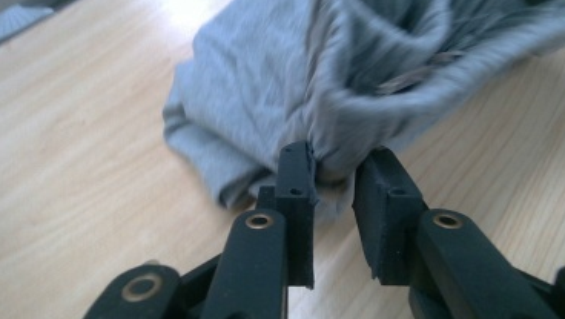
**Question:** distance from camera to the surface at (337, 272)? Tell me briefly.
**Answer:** Along the camera's viewing axis, the surface at (337, 272) is 5.5 in out.

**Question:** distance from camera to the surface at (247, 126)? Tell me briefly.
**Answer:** Along the camera's viewing axis, the surface at (247, 126) is 6.6 in out.

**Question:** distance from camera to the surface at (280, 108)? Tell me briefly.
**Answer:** Along the camera's viewing axis, the surface at (280, 108) is 6.1 in out.

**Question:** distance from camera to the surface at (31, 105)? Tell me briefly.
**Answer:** Along the camera's viewing axis, the surface at (31, 105) is 10.3 in out.

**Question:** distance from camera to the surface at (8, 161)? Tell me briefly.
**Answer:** Along the camera's viewing axis, the surface at (8, 161) is 8.9 in out.

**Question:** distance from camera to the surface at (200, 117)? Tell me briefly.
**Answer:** Along the camera's viewing axis, the surface at (200, 117) is 7.2 in out.

